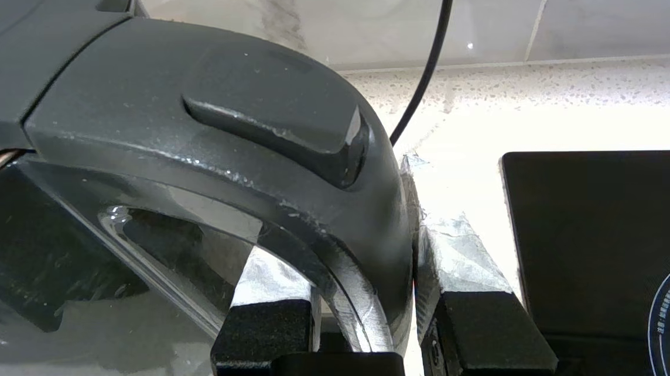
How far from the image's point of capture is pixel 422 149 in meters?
0.37

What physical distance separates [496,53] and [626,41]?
101 millimetres

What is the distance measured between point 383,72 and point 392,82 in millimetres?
13

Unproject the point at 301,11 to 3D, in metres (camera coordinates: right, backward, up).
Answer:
(-0.029, -0.326, 0.151)

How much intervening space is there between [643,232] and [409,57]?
0.758ft

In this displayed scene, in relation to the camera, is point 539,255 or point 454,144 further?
point 454,144

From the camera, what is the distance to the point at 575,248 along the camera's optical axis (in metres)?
0.28

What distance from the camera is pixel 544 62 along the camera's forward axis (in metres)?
0.34

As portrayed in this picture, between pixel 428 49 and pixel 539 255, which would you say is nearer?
pixel 539 255

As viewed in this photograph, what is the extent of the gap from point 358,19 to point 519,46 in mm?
141

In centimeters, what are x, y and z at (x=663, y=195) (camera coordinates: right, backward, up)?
(25.4, -30.0, -0.6)

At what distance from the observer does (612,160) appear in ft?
1.07

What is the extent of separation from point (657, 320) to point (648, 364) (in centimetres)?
3.1

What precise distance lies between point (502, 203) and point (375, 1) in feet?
0.65

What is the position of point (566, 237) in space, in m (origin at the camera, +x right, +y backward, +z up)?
(0.175, -0.291, -0.038)

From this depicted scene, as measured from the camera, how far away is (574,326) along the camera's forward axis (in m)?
0.25

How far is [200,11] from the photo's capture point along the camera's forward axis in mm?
334

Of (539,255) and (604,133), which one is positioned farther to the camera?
(604,133)

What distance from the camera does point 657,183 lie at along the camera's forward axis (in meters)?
0.31

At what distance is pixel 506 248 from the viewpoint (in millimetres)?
295

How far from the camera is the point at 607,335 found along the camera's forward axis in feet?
0.81
